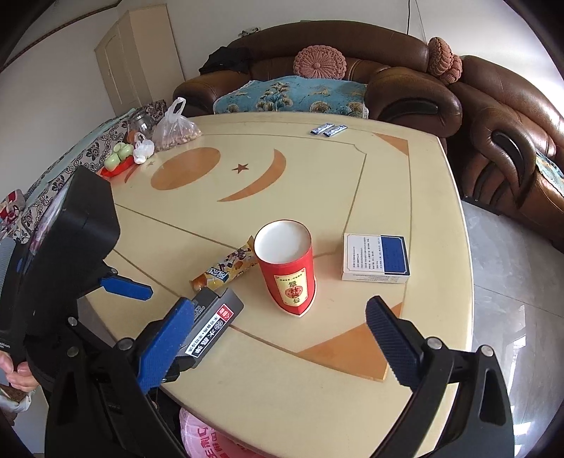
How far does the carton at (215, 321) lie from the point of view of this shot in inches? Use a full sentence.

The carton at (215, 321) has a depth from the camera of 8.2 in.

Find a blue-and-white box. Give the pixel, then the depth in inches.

(375, 259), 9.5 in

